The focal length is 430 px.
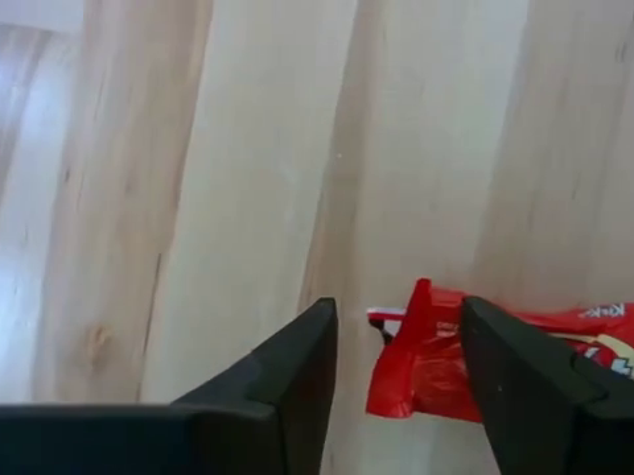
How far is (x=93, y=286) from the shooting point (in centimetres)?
14.3

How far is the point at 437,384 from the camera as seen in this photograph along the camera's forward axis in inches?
4.00

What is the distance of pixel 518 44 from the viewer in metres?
0.105

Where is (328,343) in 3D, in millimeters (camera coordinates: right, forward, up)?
(3, 89, -22)

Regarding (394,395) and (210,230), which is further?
(210,230)

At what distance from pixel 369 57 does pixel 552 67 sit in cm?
4.8

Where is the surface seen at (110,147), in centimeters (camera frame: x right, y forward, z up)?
(-6.3, 13.8, 2.8)

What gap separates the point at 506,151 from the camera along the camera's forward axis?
4.24 inches

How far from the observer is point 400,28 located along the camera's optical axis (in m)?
0.113

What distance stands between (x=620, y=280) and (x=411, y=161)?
0.062m

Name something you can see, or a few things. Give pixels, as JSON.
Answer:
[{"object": "red-wrapped candy", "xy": [598, 355]}]

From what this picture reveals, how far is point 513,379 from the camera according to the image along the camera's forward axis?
2.90 inches

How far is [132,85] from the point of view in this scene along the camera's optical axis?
135 millimetres

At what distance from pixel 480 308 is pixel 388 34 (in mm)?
76

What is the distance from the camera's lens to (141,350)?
0.140 m

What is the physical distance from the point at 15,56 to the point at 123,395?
0.113 m

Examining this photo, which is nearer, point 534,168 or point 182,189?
point 534,168
